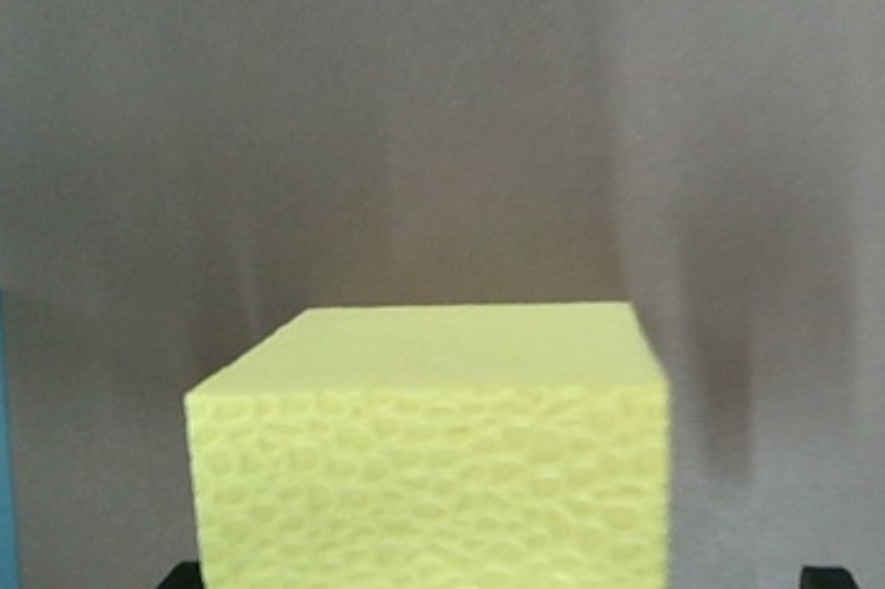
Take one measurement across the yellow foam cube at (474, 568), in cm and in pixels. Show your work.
Real size ~ 5.6 cm
Edges: (206, 574), (668, 565)
Apparent size = sqrt((668 - 206)**2 + (574 - 565)**2) = 462 px
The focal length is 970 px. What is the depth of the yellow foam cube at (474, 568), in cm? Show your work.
Distance = focal length * real size / apparent size = 970 * 5.6 / 462 = 11.8 cm
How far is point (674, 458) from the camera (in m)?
0.184
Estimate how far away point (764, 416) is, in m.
0.183
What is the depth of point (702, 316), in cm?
18.0
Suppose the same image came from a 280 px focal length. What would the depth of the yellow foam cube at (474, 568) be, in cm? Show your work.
Distance = focal length * real size / apparent size = 280 * 5.6 / 462 = 3.4 cm
